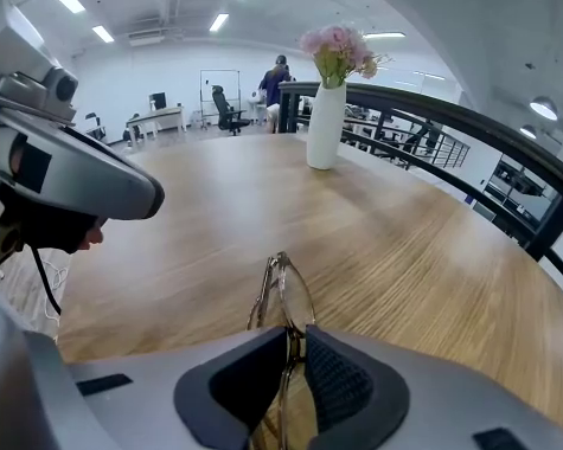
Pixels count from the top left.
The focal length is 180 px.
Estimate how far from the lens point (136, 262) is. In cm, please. 17.0cm
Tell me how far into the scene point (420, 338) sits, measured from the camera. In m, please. 0.113m
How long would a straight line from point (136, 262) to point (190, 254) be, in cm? 6.4cm
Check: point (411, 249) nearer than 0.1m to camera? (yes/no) No
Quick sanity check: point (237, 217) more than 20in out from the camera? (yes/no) No
